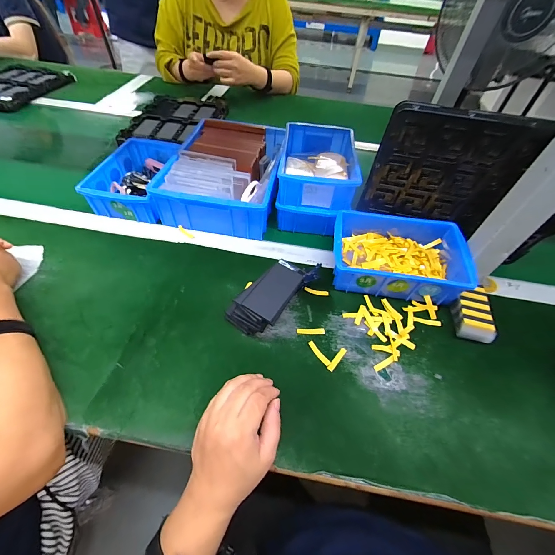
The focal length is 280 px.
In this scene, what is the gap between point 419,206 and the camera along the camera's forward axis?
44.1cm

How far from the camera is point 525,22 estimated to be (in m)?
0.805

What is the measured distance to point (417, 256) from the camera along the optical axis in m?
0.453

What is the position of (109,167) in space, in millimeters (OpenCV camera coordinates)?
(-326, -214, 540)

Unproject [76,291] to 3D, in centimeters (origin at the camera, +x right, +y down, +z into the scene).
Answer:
(-30.3, 2.0, 41.7)

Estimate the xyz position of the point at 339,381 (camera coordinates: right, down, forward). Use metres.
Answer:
(0.078, 0.131, 0.351)

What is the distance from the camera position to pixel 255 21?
0.867 m

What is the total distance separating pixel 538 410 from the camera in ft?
1.136

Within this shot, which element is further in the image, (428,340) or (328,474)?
(428,340)

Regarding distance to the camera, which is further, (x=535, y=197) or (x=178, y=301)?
(x=178, y=301)

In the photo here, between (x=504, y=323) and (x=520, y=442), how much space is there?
24.6 cm

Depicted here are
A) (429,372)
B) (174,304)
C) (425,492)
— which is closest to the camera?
(425,492)

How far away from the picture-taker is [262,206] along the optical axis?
44.2 centimetres

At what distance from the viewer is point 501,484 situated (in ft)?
0.966

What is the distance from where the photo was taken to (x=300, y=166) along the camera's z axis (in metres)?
0.502

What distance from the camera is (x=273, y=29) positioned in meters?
0.882

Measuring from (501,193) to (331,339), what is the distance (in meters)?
0.300

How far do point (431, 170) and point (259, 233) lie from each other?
274 millimetres

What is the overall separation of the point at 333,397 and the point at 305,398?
0.114 ft

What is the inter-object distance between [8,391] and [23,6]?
150.6cm

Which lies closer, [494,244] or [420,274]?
[494,244]

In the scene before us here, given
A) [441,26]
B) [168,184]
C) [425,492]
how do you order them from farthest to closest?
[441,26], [168,184], [425,492]

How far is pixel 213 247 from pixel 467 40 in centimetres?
63.5
